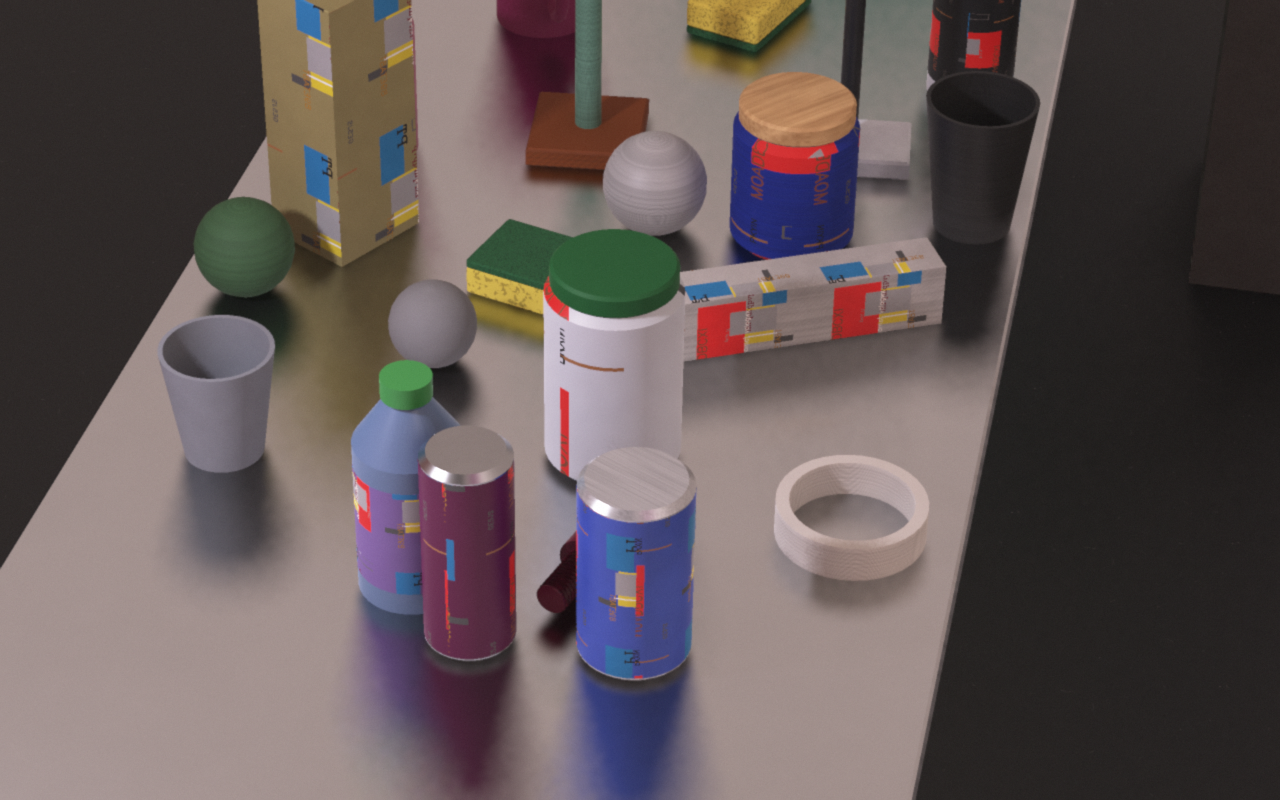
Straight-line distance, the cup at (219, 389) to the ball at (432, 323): 0.16 m.
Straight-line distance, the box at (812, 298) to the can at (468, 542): 0.39 m.
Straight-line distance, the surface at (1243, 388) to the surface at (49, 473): 1.27 m.
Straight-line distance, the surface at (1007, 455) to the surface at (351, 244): 1.26 m.
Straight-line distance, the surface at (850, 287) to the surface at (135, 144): 1.84 m.
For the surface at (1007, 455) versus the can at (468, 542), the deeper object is the surface at (1007, 455).
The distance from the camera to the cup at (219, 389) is 1.80 m.
